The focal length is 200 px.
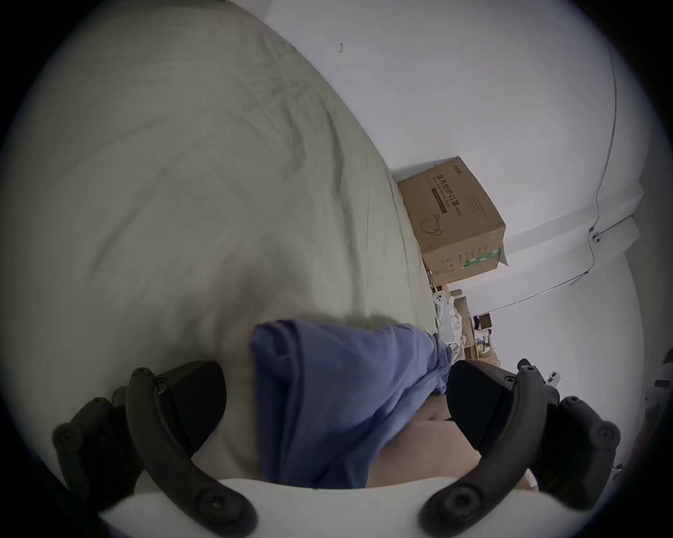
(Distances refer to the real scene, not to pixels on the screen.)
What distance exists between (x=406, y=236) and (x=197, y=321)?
2.304 feet

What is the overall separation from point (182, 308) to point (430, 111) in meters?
1.286

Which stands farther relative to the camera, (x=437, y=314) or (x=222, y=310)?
(x=437, y=314)

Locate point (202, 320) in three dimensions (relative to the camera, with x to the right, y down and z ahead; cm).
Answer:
(-6.7, 2.5, 8.3)

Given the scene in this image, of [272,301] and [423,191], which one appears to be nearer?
[272,301]

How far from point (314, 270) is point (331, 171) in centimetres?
18.9

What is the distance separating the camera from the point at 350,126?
1.928 ft

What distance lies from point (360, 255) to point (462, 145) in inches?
50.86

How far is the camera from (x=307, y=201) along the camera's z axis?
0.656ft

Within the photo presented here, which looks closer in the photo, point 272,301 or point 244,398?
point 244,398

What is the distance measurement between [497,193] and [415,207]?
0.943m

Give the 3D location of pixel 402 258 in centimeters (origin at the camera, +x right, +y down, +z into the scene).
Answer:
(17.6, -3.1, 51.5)

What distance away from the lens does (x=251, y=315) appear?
10.9cm

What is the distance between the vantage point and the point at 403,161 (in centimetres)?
111.6

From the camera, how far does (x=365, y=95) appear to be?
742mm

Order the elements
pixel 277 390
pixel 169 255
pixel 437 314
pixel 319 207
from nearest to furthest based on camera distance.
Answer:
pixel 169 255 < pixel 277 390 < pixel 319 207 < pixel 437 314

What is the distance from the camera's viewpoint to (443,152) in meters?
1.019

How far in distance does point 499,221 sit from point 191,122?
115.2cm

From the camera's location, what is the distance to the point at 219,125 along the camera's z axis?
12.0 cm

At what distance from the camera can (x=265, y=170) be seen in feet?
0.515

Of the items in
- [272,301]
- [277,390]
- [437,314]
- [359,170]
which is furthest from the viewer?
[437,314]

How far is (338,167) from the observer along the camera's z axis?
31.4 centimetres

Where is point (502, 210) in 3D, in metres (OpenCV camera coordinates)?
(1.557, -0.558, 1.403)
